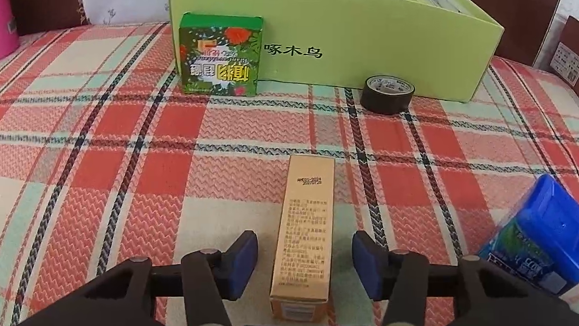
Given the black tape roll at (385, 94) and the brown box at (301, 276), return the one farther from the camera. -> the black tape roll
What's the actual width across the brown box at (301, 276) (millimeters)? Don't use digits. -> twenty-two millimetres
